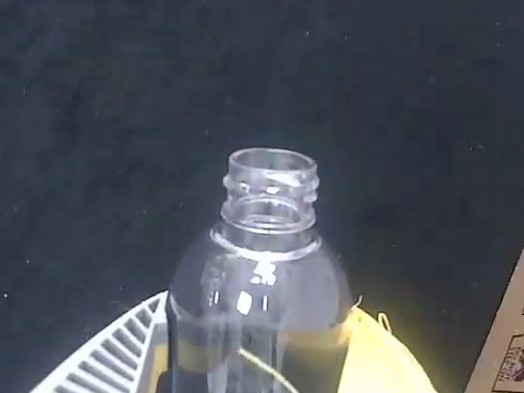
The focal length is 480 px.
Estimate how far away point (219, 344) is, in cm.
10.8
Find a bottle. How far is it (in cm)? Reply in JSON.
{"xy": [259, 303], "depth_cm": 10.6}
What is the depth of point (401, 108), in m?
0.206
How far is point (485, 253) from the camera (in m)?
0.196
